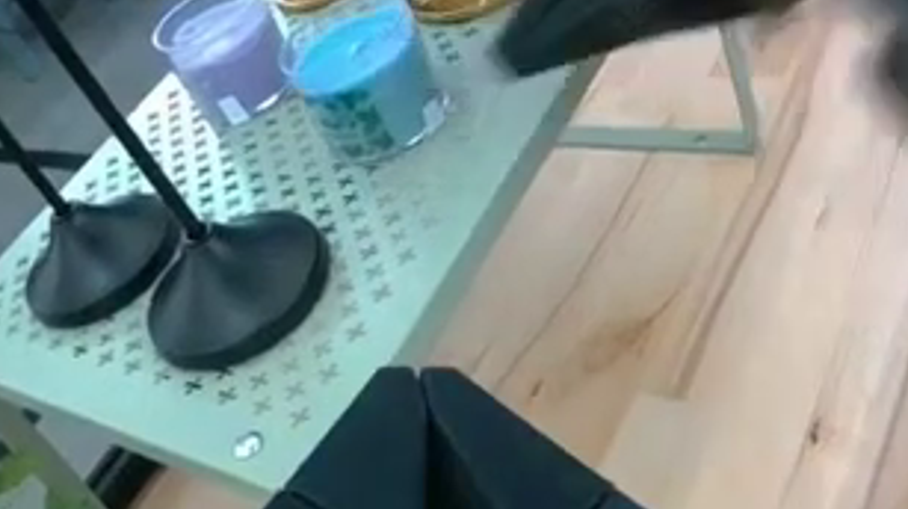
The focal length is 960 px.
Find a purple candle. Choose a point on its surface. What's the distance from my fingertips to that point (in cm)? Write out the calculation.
Where the fingertips would meet: at (423, 420), depth ≈ 11.0 cm
Purple candle: at (220, 36), depth ≈ 41.5 cm
Forward = object depth − fingertip depth = 41.5 − 11.0 = 30.5 cm
Right of the fingertips ≈ -6.0 cm
Down from the fingertips ≈ -11.3 cm
Straight-line distance = √(forward² + right² + down²) = √(30.5² + (-6.0)² + (-11.3)²) = 33.1 cm
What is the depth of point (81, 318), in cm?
36.6
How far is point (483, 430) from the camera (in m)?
0.087
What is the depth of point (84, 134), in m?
3.188
